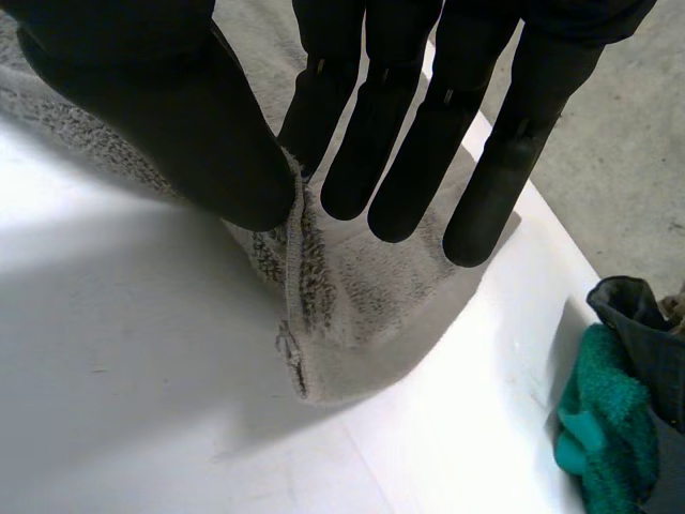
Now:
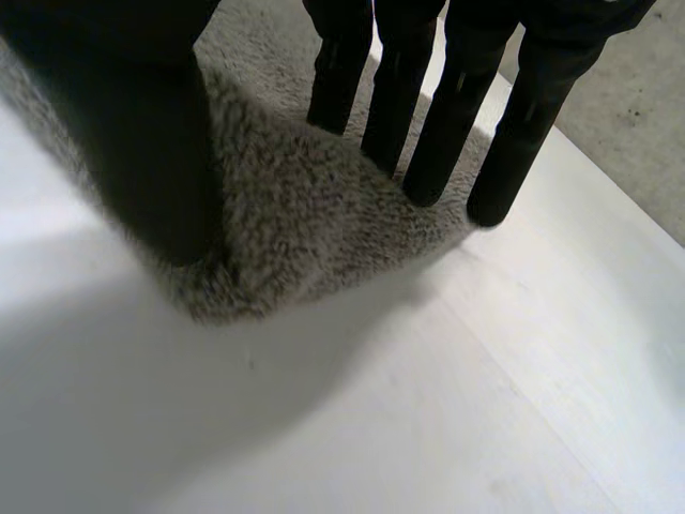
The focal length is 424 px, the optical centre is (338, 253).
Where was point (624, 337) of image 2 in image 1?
[468, 325]
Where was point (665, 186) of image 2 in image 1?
[574, 190]
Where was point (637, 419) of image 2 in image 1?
[446, 403]
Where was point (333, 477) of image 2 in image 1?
out of view
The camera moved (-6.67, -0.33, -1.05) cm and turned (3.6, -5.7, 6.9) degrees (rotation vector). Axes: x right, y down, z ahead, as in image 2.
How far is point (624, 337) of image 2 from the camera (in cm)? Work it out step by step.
Same point in image 1: (468, 325)
Lens distortion: small
Without the rotation = (468, 325) rotated by (-3.6, 5.7, -6.9) degrees = (527, 336)
Disparity in x = 527 - 624 = -97 px
Pixels from centre = 527 - 338 = 189 px
Depth = (focal length * move right - pixels from centre * move ahead) / disparity = (424 * (-6.67) - 189 * (-1.05)) / (-97) = (-2828.08 - (-198.45)) / (-97) = -2629.63 / (-97) = 27.1 cm
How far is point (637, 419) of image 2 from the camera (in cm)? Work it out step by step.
Same point in image 1: (446, 403)
Lens distortion: small
Without the rotation = (446, 403) rotated by (-3.6, 5.7, -6.9) degrees = (516, 422)
Disparity in x = 516 - 637 = -121 px
Pixels from centre = 516 - 338 = 178 px
Depth = (focal length * move right - pixels from centre * move ahead) / disparity = (424 * (-6.67) - 178 * (-1.05)) / (-121) = (-2828.08 - (-186.9)) / (-121) = -2641.18 / (-121) = 21.8 cm
